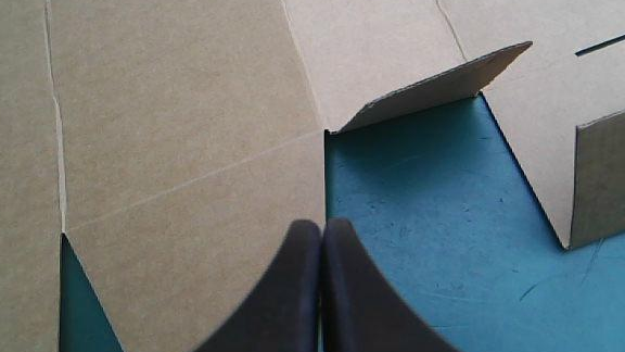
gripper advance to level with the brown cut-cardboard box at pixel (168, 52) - 27.1 centimetres
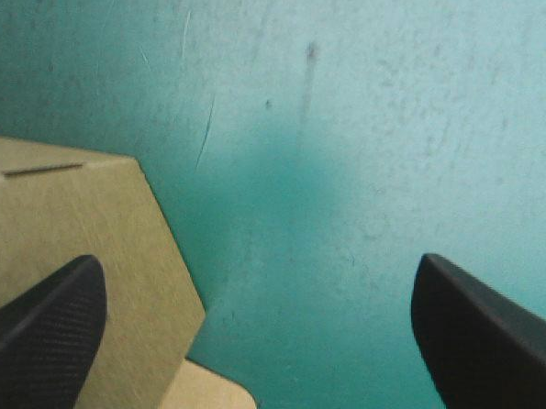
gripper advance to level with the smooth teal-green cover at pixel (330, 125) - 14.4 centimetres
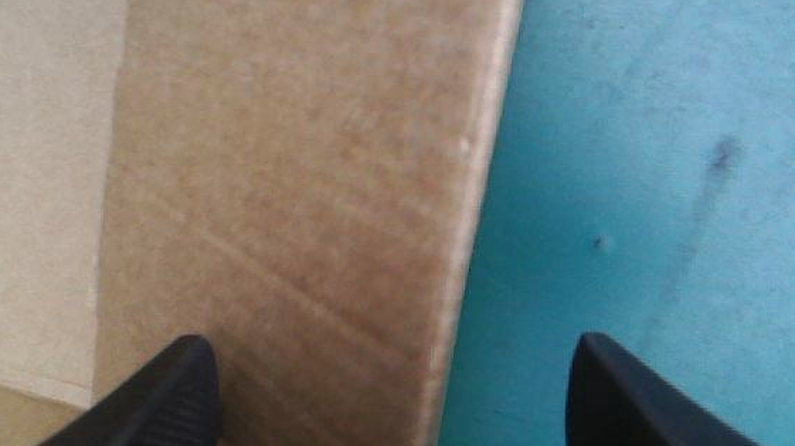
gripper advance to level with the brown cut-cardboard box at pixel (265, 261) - 1.1 centimetres
